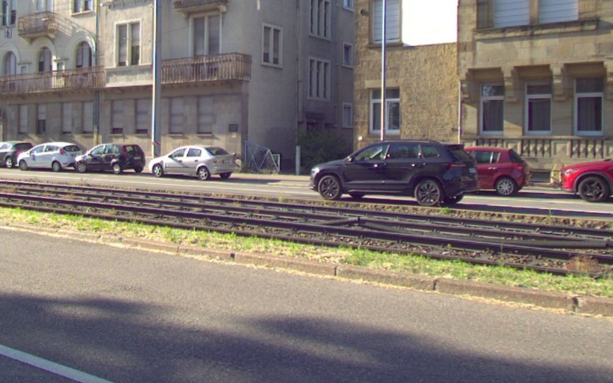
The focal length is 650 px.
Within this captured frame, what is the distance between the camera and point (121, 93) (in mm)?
35074

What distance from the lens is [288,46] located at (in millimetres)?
34608

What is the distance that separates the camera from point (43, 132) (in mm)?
40732

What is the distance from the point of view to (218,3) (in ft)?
101

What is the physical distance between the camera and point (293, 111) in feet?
116

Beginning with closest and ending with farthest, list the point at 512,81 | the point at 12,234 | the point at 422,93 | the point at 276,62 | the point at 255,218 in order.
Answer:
the point at 12,234
the point at 255,218
the point at 512,81
the point at 422,93
the point at 276,62

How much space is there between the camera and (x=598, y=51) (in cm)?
2257

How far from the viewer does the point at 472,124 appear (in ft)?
83.9

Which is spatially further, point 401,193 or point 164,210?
point 401,193

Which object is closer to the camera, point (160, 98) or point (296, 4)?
point (160, 98)

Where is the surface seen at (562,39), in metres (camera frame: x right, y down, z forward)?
(8.49, -5.00, 23.05)

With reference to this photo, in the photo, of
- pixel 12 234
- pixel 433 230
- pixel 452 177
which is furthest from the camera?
pixel 452 177

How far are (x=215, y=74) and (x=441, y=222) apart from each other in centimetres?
1982

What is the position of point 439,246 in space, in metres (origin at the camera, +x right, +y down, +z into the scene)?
(1.97, 0.80, 10.41)

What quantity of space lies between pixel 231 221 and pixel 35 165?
23491 mm

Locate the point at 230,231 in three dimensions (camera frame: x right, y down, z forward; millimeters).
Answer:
(-1233, 624, 10445)

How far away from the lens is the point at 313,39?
3634 cm

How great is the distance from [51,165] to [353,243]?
2522 centimetres

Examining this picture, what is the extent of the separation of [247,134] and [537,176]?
523 inches

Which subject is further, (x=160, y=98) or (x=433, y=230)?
(x=160, y=98)

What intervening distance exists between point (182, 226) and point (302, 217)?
10.4 feet

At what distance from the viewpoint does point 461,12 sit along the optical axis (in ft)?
80.8

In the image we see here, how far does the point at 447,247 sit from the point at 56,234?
5.82 m
